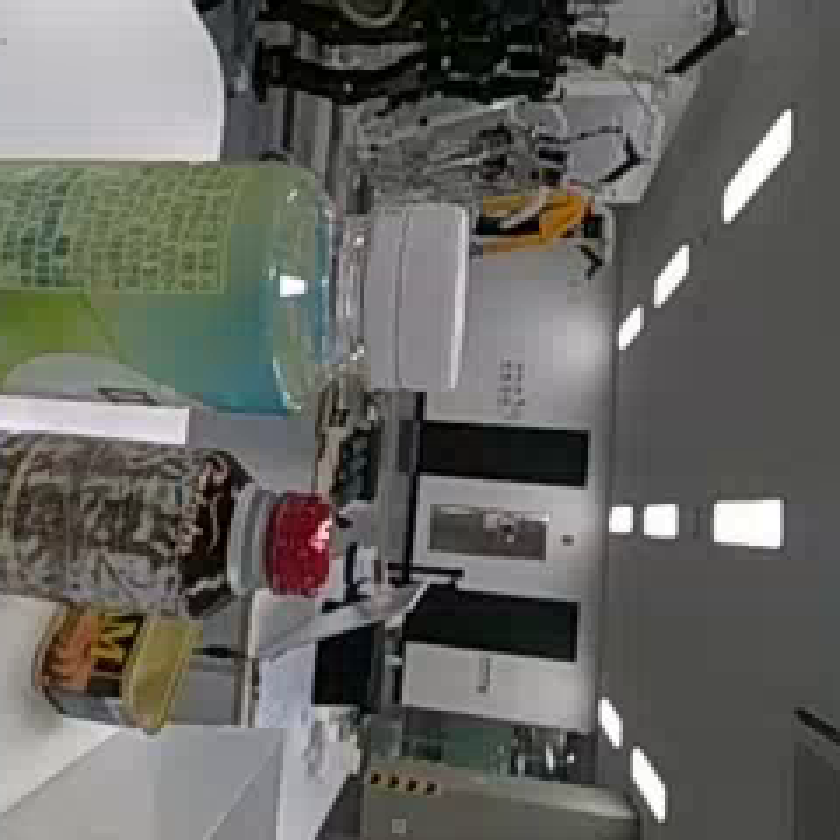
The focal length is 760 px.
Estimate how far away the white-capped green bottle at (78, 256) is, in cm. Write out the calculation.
Actual span ≈ 5.0 cm
Edges: (76, 397), (81, 162)
Span in the image = √((81 − 76)² + (397 − 162)²) = 235 px
Distance = focal length × actual span / span in the image = 760 × 5.0 / 235 = 16.2 cm
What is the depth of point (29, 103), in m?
0.307
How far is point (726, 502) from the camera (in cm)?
501.5
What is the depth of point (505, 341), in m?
7.698
